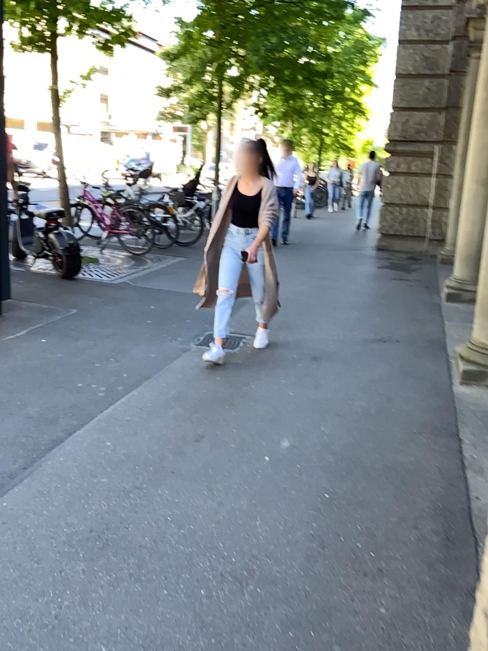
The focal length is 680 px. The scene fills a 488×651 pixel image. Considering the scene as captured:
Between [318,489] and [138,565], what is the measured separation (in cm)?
93

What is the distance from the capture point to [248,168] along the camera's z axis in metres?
4.73

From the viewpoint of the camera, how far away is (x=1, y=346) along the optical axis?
15.9 ft

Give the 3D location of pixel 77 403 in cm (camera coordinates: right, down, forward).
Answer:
(-94, 44, 386)

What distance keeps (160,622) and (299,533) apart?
2.36 ft

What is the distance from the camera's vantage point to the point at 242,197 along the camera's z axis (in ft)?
15.7

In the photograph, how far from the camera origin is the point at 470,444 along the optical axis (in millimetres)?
3525

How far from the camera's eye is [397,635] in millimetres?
2085

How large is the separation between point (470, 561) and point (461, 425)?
140cm

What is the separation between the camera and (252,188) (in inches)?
188

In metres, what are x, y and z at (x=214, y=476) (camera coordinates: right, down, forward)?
(-0.14, 0.68, 3.08)

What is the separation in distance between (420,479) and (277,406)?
1.13m

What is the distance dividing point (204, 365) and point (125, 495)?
2.02 m

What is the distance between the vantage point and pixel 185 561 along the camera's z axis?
242 centimetres

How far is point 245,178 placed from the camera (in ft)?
15.6

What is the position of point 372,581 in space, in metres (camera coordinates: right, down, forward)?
(0.44, 0.88, 2.35)

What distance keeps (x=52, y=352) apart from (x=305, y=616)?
10.2 ft

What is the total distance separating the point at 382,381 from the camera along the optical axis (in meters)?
4.54
